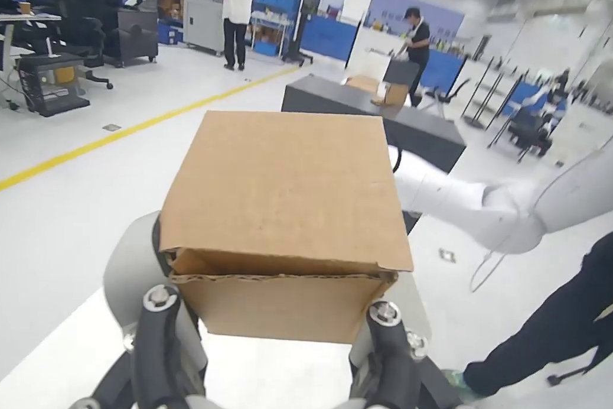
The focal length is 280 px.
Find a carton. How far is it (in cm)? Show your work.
Position in the image: (286, 208)
Edge pixels: (159, 221), (406, 232)
Size in pixels = sqrt((406 - 159)^2 + (232 - 221)^2) = 247 px
True size ≈ 7.8 cm
Depth = focal length * true size / size in pixels = 280 * 7.8 / 247 = 8.8 cm
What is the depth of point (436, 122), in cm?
118.7
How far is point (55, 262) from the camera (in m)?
1.319
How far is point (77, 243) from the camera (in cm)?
142.9
